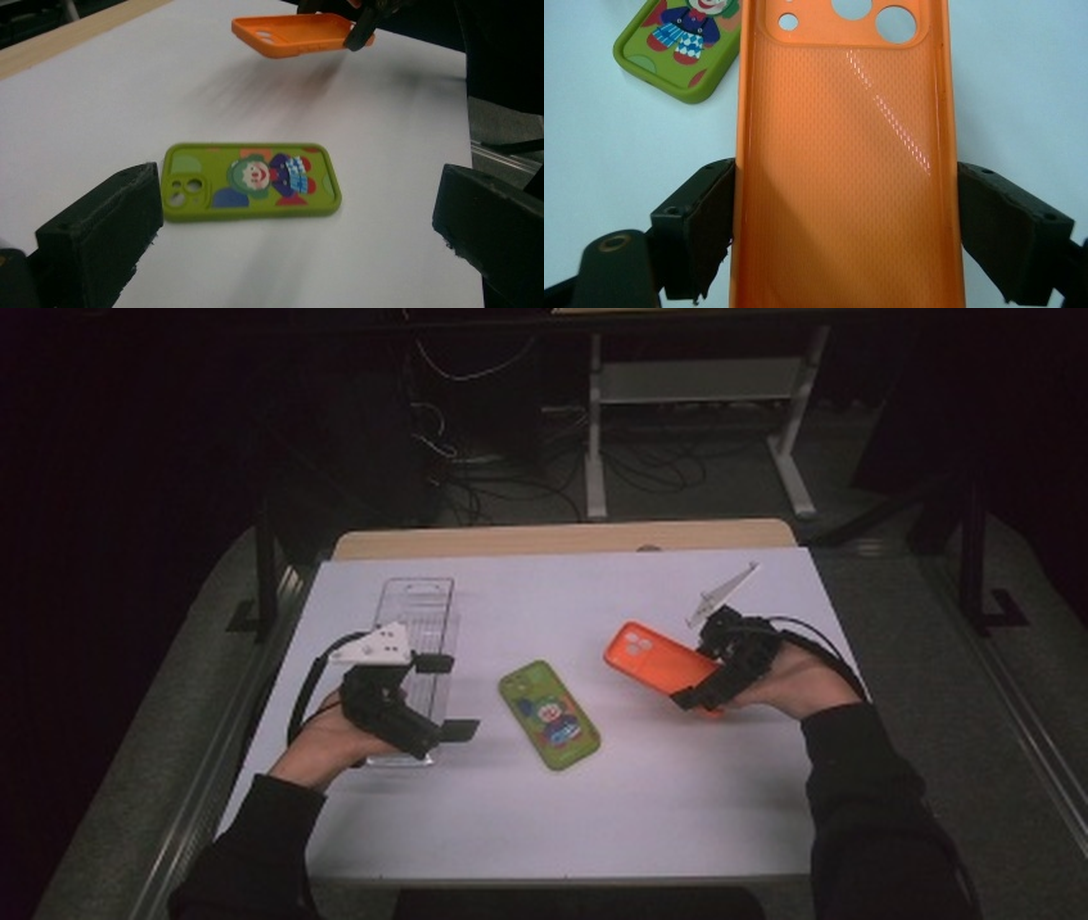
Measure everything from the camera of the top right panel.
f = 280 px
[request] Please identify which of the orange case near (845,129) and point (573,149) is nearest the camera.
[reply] The orange case near (845,129)
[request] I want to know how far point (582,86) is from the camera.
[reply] ~0.198 m
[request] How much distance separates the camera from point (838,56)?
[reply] ~0.097 m
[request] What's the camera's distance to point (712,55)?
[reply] ~0.184 m
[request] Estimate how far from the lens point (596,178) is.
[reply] ~0.181 m
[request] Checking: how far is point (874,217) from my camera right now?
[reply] ~0.088 m
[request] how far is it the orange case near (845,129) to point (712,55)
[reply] ~0.133 m
